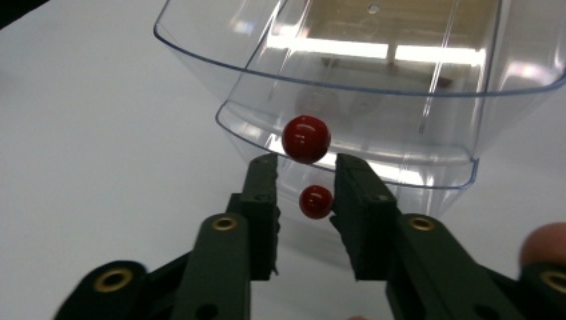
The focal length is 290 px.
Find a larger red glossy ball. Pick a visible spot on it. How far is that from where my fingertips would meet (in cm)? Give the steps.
Where the fingertips would meet: at (305, 176), depth ≈ 11.2 cm
Larger red glossy ball: at (306, 139), depth ≈ 10.5 cm
Forward = object depth - fingertip depth = 10.5 - 11.2 = -0.7 cm
Right of the fingertips ≈ 0.0 cm
Down from the fingertips ≈ -1.4 cm
Total distance = sqrt(forward^2 + right^2 + down^2) = sqrt((-0.7)^2 + 0.0^2 + (-1.4)^2) = 1.6 cm
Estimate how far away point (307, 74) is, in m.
0.26
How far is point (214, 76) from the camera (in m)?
0.28
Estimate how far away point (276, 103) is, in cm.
24.5
